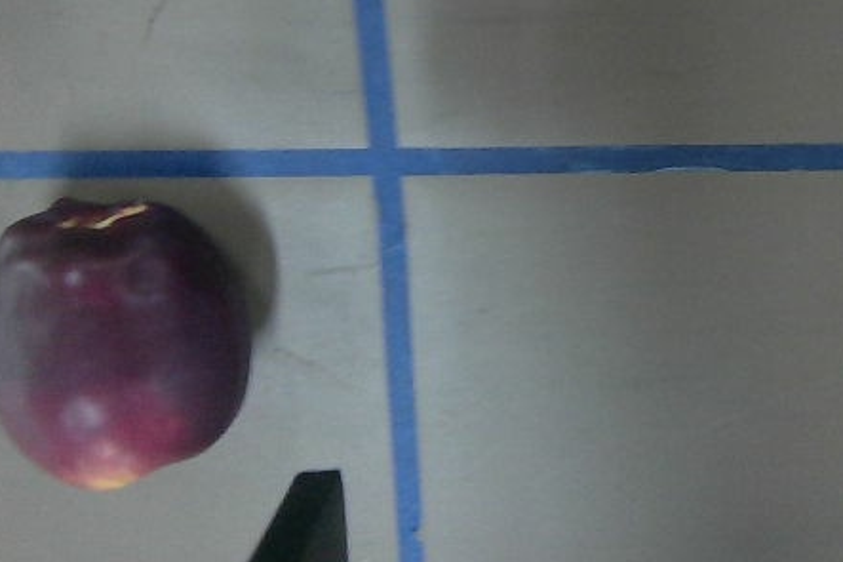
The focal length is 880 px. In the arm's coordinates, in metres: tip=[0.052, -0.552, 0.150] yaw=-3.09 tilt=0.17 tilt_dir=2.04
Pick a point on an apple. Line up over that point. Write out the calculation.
Apple: at (113, 317)
Going straight down, the gripper lands at: (545, 211)
Offset right in the image ≈ -0.129 m
Offset up in the image ≈ -0.007 m
Image right, in the arm's axes = (cos(yaw), sin(yaw)) = (cos(-3.09), sin(-3.09)) = (-0.999, -0.052)
Image up, in the arm's axes = (-sin(yaw), cos(yaw)) = (0.052, -0.999)
Move = offset right · image right + offset up · image up = -0.129 · (-0.999, -0.052) + (-0.007) · (0.052, -0.999) = (0.129, 0.014) m
Goal = tip + move = (0.052, -0.552) + (0.129, 0.014) = (0.181, -0.538) m
Length of the move = √(0.129² + 0.014²) = 0.130 m
Lined up before moving (within 0.02 m)? 0.130 ≥ 0.02, so no
